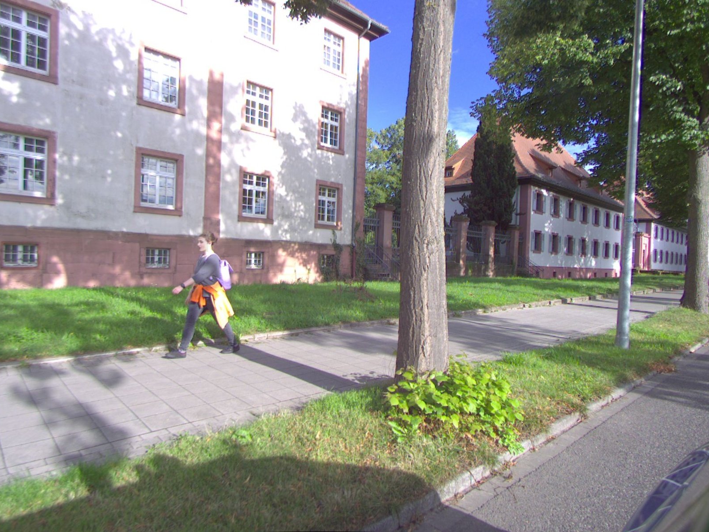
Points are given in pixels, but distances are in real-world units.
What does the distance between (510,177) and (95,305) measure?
1111 inches

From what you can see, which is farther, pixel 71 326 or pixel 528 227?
pixel 528 227

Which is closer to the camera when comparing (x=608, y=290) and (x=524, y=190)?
(x=608, y=290)

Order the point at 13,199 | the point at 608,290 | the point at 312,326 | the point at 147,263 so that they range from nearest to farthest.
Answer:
the point at 312,326 < the point at 13,199 < the point at 147,263 < the point at 608,290

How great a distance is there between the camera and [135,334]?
5.75 metres

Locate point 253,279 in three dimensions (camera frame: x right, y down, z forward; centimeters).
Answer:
(-391, 52, 1667)

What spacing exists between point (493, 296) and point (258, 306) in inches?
304

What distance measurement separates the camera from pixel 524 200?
3340 centimetres

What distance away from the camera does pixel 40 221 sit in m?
11.7

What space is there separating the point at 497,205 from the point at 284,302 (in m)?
25.4

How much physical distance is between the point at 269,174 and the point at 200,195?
3.10m

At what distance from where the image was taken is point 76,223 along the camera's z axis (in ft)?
40.6

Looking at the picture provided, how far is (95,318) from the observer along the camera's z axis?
6.54 meters

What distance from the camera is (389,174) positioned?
46311mm

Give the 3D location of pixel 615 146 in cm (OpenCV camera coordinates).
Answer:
(1298, -576, 2296)

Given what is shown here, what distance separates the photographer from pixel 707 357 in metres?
7.68

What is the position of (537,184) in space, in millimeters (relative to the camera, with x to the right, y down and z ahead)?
(13620, -5910, 33946)

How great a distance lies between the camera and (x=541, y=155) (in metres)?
37.6

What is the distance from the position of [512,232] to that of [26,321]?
3044cm

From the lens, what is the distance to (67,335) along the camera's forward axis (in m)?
5.36

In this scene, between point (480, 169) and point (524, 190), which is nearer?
point (480, 169)

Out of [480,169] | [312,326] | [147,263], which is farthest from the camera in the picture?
[480,169]

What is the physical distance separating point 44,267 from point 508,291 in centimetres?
1457
